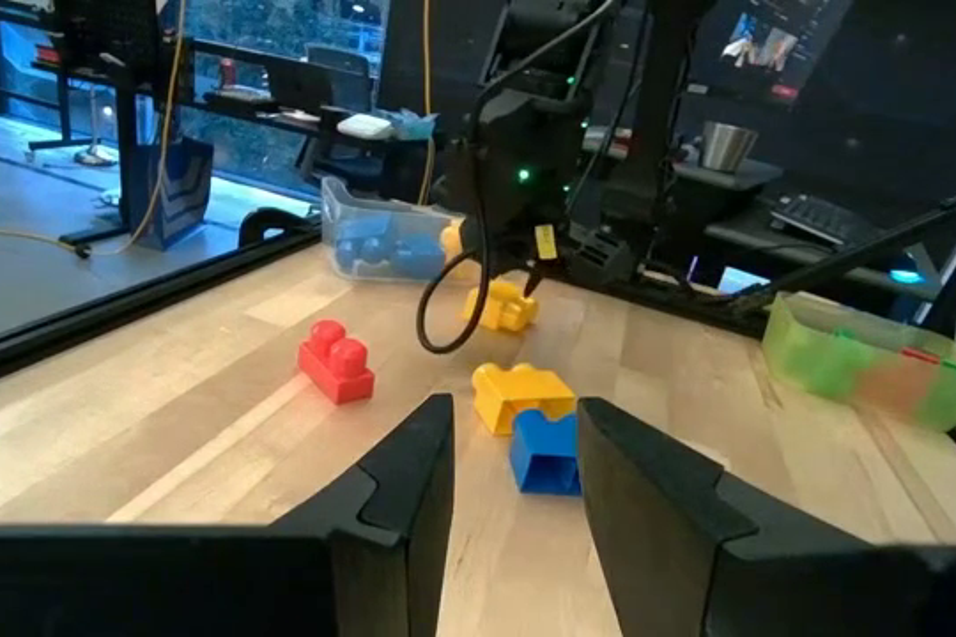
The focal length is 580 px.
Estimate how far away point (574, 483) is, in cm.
37.0
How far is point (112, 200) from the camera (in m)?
3.131
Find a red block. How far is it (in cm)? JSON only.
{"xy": [331, 354], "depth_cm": 41.9}
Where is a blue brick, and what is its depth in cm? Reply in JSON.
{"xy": [544, 441], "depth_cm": 36.7}
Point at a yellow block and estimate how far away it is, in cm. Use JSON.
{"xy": [521, 388], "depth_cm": 41.9}
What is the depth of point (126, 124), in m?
2.600
